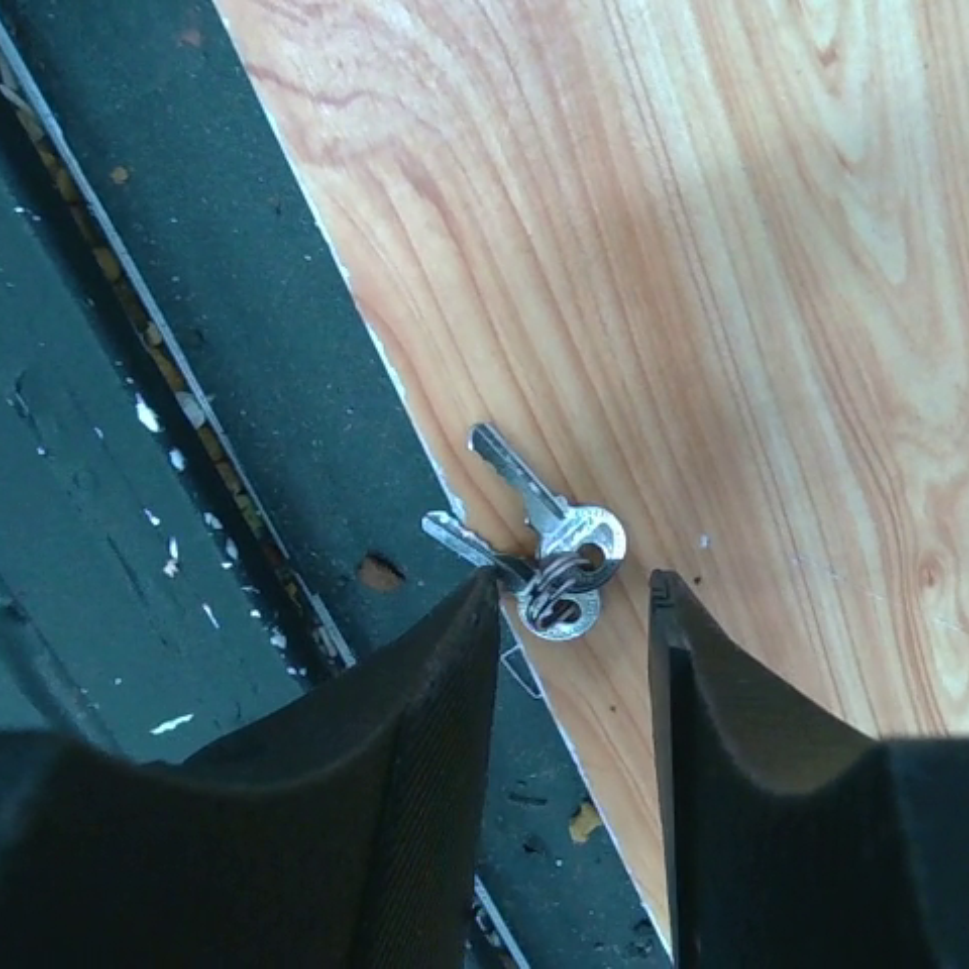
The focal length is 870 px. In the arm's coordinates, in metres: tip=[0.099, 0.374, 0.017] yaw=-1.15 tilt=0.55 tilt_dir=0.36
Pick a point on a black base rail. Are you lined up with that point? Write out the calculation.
Black base rail: pixel (7, 364)
Spot straight below the gripper: (576, 590)
Error right in the image ≈ -0.092 m
Error up in the image ≈ 0.040 m
Image right, in the arm's axes = (cos(yaw), sin(yaw)) = (cos(-1.15), sin(-1.15)) = (0.408, -0.913)
Image up, in the arm's axes = (-sin(yaw), cos(yaw)) = (0.913, 0.408)
Move = error right * image right + error up * image up = -0.092 * (0.408, -0.913) + 0.040 * (0.913, 0.408) = (-0.001, 0.100) m
Target = tip + move = (0.099, 0.374) + (-0.001, 0.100) = (0.098, 0.474) m
Length of the move = sqrt((-0.001)^2 + 0.100^2) = 0.100 m
Lined up (within 0.02 m)? 0.100 >= 0.02, so no
